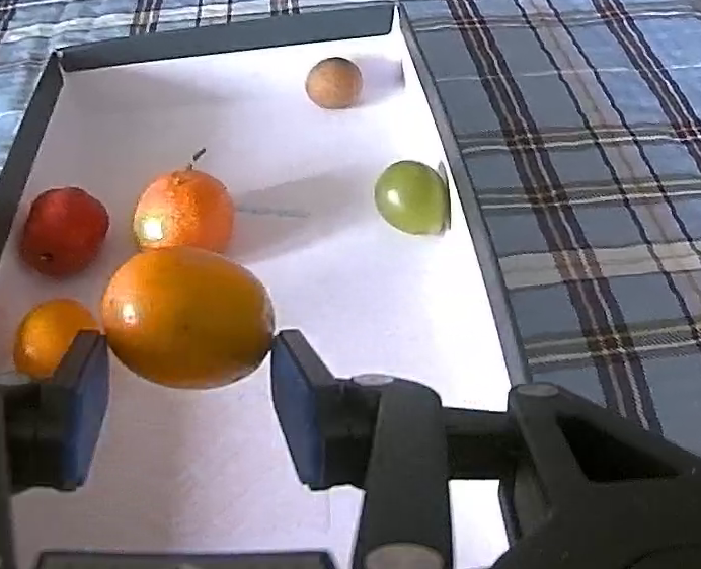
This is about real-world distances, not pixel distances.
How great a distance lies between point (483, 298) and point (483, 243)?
0.71 inches

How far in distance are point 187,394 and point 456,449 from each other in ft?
0.551

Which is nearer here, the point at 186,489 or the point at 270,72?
the point at 186,489

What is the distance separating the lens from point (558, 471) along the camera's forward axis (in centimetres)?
7.7

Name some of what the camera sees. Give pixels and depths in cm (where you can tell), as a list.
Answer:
- large orange (186, 317): 14.1 cm
- red apple (65, 231): 26.9 cm
- stem (198, 157)
- brown fruit (333, 82): 33.9 cm
- green fruit (412, 198): 27.9 cm
- shallow white tray (377, 352): 25.7 cm

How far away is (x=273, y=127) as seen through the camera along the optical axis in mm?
343

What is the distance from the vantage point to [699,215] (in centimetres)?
29.7

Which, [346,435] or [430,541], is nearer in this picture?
[430,541]

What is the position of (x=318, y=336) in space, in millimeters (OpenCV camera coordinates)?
(-11, 18, 263)

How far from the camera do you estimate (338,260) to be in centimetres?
28.7

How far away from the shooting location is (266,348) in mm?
151

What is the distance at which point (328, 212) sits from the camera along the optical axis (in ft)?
0.998

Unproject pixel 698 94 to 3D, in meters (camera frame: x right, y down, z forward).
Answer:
(0.182, -0.087, 0.347)

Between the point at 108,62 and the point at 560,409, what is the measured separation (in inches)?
12.41

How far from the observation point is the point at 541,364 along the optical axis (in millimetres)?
249

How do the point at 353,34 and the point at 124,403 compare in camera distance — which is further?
the point at 353,34

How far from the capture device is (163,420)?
240 millimetres

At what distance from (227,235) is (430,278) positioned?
0.077m
